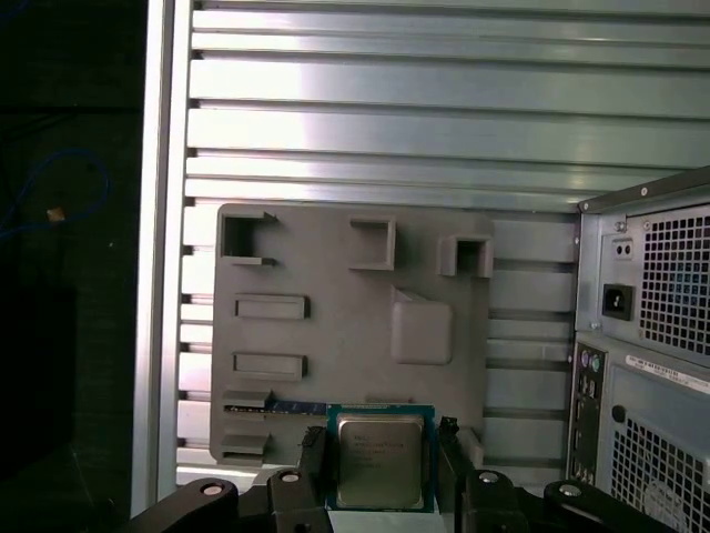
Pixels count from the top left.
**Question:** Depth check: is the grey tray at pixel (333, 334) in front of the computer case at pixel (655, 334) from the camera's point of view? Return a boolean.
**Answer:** False

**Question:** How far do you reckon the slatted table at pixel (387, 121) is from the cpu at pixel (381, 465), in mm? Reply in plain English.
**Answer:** The distance is about 277 mm.

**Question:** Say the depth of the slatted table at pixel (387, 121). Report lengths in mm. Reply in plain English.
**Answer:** I'd estimate 353 mm.

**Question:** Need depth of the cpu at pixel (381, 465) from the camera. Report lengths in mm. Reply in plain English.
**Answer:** That's 150 mm.

